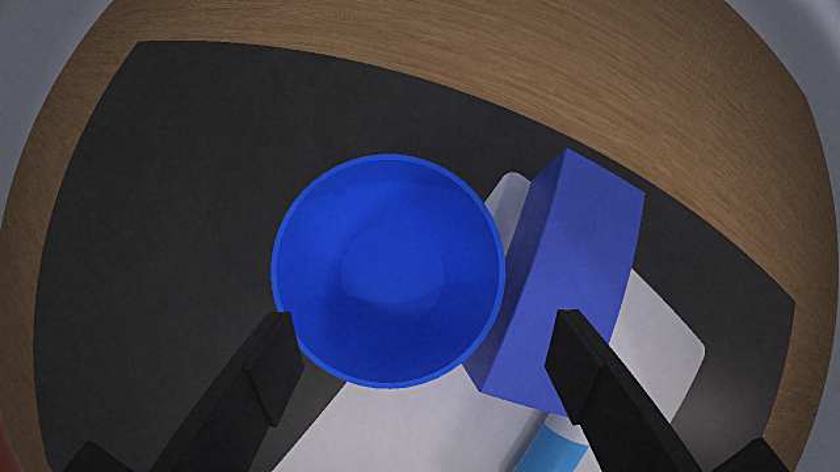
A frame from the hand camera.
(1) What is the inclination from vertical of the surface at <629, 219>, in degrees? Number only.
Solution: 90
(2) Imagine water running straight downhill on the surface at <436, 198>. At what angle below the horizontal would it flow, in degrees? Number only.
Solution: 67
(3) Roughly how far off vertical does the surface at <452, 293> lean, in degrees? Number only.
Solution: 36
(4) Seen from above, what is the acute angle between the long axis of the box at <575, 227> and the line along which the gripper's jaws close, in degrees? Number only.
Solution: 66
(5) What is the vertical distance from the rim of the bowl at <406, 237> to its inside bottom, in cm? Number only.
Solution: 6
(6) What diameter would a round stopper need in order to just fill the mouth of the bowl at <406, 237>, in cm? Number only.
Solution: 14
